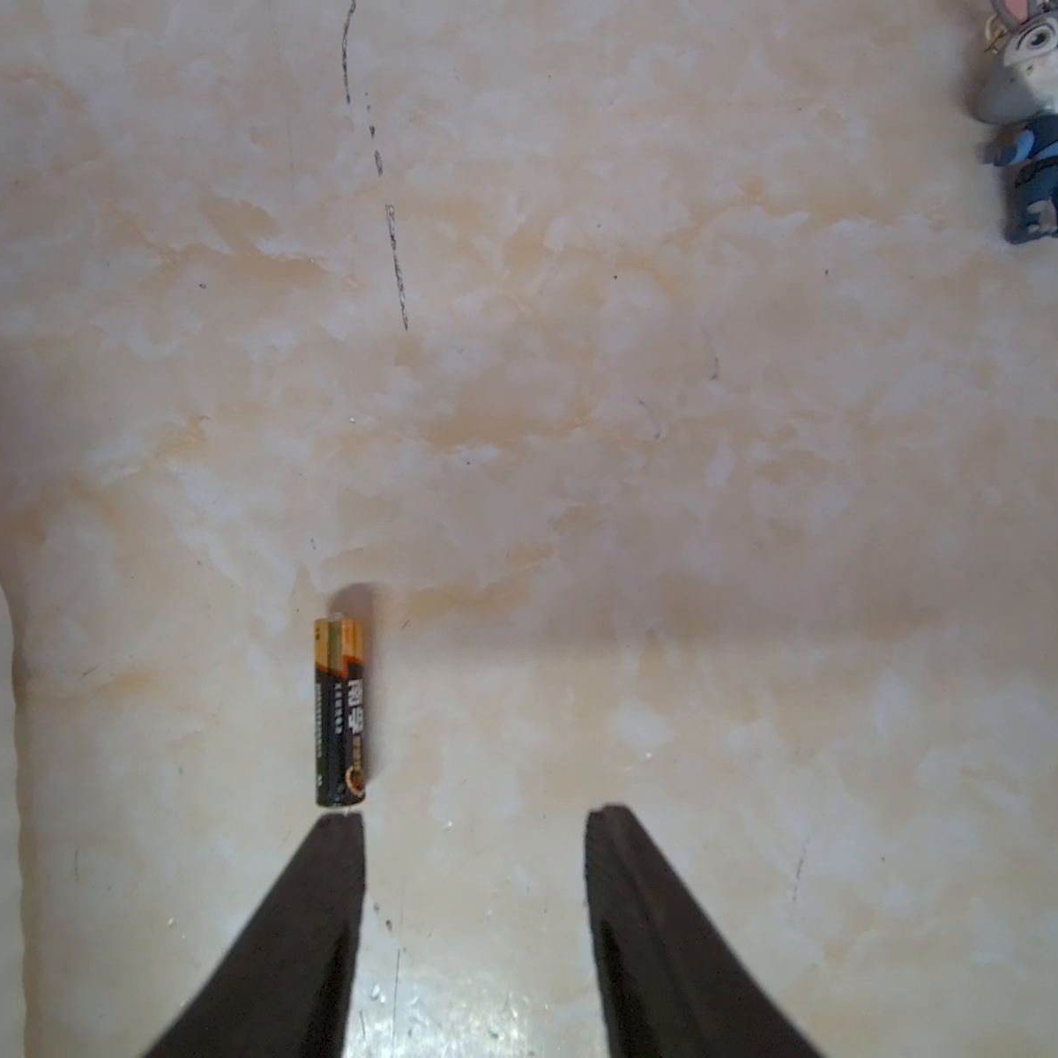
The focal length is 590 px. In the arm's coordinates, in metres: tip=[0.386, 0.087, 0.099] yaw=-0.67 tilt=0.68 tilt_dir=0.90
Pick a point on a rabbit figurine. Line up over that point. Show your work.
Rabbit figurine: at (1048, 119)
Spot straight below the gripper: (471, 766)
Gap right in the picture ≈ 0.186 m
Gap up in the picture ≈ 0.190 m
Picture right, in the arm's axes = (cos(yaw), sin(yaw)) = (cos(-0.67), sin(-0.67)) = (0.784, -0.621)
Picture up, in the arm's axes = (-sin(yaw), cos(yaw)) = (0.621, 0.784)
Move = gap right * picture right + gap up * picture up = 0.186 * (0.784, -0.621) + 0.190 * (0.621, 0.784) = (0.264, 0.033) m
New position = tip + move = (0.386, 0.087) + (0.264, 0.033) = (0.650, 0.120) m
Distance to move = sqrt(0.264^2 + 0.033^2) = 0.266 m
Already lined up (within 0.02 m)? 0.266 >= 0.02, so no
